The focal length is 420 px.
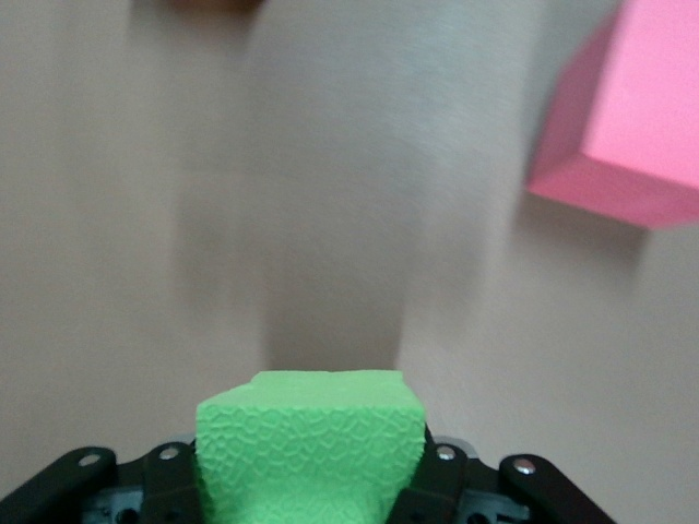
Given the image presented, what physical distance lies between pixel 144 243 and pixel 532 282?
0.609 ft

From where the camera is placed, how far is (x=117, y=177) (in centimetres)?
20.6

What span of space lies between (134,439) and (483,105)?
23.2cm

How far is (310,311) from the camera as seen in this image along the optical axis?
0.20 metres

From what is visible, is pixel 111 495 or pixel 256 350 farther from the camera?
pixel 256 350

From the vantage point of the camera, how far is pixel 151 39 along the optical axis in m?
0.21

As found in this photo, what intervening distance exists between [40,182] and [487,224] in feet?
0.72

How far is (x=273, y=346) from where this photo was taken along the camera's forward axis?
201 mm

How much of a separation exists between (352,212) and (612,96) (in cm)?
11.0

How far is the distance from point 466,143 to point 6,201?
228 millimetres

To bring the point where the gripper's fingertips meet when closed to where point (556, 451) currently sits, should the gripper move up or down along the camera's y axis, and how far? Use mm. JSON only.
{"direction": "down", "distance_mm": 23}

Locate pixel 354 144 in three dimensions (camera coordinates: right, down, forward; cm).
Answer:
(0.1, -5.8, 20.0)

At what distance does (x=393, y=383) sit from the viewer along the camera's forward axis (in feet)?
0.50

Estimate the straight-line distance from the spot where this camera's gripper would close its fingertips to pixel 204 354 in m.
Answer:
0.07

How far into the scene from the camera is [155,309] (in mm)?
205

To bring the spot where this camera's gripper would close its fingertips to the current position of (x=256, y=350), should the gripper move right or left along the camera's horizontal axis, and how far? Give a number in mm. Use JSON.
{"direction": "left", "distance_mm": 36}

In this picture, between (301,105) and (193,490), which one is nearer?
(193,490)

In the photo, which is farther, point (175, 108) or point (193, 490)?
point (175, 108)

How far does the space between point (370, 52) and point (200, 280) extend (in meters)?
0.14

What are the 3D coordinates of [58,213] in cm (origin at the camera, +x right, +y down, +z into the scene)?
(-14.6, -2.6, 20.8)

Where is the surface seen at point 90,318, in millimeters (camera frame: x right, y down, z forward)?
(-130, 25, 207)

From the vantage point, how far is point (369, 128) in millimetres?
199

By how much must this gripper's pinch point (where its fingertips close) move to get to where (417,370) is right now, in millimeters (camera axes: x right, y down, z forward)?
(41, -14, 33)

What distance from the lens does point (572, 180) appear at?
16.2 cm

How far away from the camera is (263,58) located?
0.663 feet
